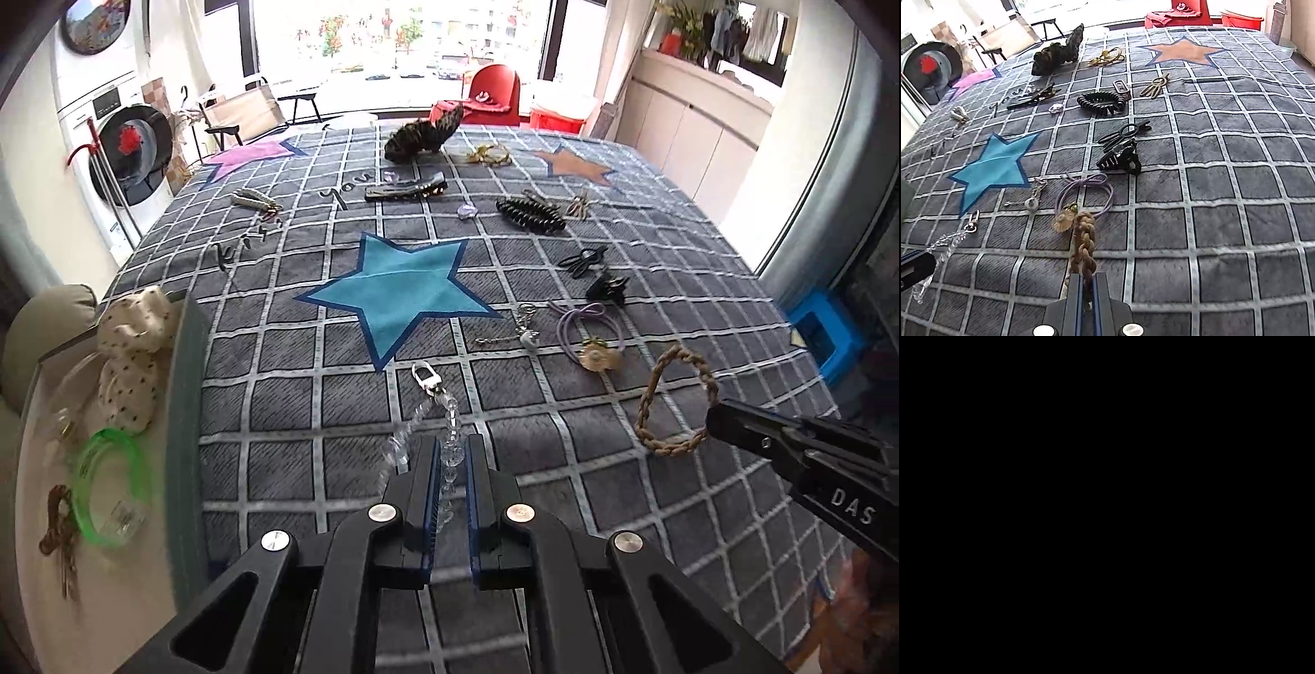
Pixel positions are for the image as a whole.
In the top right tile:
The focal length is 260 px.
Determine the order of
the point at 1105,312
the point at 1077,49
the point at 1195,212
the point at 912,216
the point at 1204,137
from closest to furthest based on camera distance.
the point at 1105,312
the point at 1195,212
the point at 1204,137
the point at 912,216
the point at 1077,49

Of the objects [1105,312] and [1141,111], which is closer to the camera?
[1105,312]

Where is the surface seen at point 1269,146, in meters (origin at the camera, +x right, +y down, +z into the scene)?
(0.153, -0.028, 0.209)

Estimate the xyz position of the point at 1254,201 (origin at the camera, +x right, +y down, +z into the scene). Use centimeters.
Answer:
(11.4, 2.0, 17.4)

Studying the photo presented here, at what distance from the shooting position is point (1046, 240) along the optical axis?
0.617 feet

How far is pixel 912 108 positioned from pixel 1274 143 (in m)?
1.702

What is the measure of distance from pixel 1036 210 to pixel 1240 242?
16.7cm

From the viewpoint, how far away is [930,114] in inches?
19.81

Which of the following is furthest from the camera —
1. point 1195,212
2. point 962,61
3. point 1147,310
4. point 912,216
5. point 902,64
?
point 962,61

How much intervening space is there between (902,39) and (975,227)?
1863 millimetres

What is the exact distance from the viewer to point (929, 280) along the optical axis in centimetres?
18.4

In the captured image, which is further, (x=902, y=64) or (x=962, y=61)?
(x=962, y=61)

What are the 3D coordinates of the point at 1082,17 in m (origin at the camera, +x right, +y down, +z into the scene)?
(-0.180, -1.290, 1.894)

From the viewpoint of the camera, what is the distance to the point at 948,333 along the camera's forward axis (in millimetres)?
144

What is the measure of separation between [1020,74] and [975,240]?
37.3 centimetres

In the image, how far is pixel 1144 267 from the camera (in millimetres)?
159

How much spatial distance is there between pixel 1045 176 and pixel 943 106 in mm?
445

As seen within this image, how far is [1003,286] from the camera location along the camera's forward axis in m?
0.167

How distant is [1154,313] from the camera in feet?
0.443

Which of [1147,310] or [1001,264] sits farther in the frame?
[1001,264]

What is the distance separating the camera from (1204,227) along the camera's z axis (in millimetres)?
169

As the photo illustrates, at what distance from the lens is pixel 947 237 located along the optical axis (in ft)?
0.705

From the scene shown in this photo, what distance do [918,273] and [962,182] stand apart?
0.159 m
